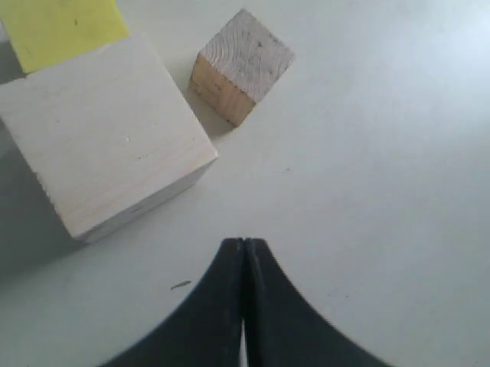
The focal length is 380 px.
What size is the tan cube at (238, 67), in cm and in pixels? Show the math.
Real size ≈ 6.7 cm
Endpoints: (206, 103), (269, 33)
Size in the image = √((269 - 206)² + (103 - 33)²) = 94 px
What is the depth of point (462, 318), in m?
0.30
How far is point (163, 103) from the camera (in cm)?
19.3
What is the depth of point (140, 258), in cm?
24.9
